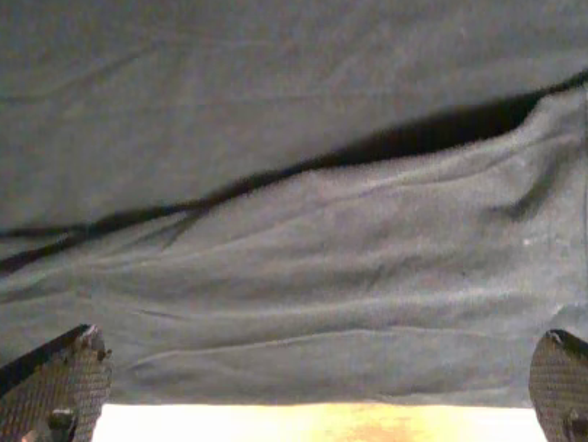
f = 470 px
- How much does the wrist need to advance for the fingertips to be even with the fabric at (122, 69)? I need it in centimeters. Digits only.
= 18.9
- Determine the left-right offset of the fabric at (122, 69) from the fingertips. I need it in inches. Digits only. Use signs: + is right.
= -4.3
